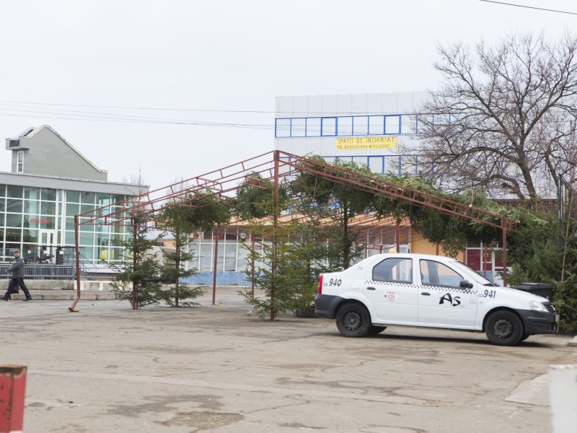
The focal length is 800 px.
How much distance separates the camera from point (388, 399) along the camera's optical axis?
326 inches

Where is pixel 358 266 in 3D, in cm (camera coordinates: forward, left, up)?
(1581, -138, -100)

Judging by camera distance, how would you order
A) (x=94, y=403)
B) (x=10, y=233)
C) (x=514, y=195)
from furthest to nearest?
(x=10, y=233) > (x=514, y=195) > (x=94, y=403)

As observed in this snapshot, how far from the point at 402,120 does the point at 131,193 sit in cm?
2611

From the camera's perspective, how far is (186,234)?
83.7 ft

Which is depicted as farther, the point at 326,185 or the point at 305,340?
the point at 326,185

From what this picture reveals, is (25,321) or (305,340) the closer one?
(305,340)

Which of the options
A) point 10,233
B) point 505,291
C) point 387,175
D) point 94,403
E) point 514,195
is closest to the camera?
point 94,403

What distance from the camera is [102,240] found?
190ft

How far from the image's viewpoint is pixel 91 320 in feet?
62.8

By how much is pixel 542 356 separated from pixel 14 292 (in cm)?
2439

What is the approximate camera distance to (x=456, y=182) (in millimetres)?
31879

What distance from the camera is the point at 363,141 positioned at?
7165 cm

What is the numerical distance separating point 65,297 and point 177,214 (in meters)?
11.8

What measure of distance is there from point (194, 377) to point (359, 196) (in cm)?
1303

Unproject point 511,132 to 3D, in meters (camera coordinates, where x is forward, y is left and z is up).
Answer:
(32.45, -9.05, 3.42)

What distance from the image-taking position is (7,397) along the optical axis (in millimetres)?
3278

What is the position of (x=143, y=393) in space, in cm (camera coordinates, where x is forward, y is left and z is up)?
(819, 149, -183)

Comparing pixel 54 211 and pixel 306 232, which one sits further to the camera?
pixel 54 211

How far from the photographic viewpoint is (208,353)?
481 inches

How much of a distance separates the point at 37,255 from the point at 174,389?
44253 mm

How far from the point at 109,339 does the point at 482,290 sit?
271 inches

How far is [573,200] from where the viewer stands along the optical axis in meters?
19.1
